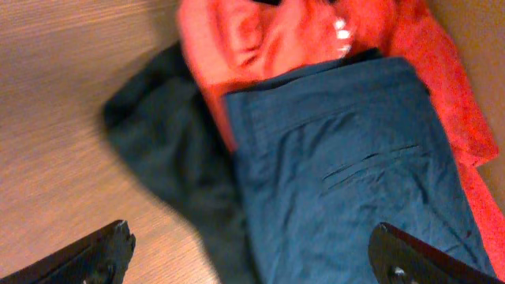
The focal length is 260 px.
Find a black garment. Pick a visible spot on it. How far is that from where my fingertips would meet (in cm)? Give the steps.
Where the fingertips would meet: pixel (249, 235), depth ≈ 9.5 cm
Black garment: pixel (162, 131), depth ≈ 20.2 cm
Ahead = object depth - fingertip depth = 20.2 - 9.5 = 10.7 cm
Right of the fingertips ≈ -6.9 cm
Down from the fingertips ≈ -4.2 cm
Total distance = √(ahead² + right² + down²) = √(10.7² + (-6.9)² + (-4.2)²) = 13.4 cm
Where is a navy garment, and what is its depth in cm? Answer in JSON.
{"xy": [346, 166], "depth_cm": 24.7}
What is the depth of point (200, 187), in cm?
20.7
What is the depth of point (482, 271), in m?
0.293
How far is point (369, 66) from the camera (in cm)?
25.4
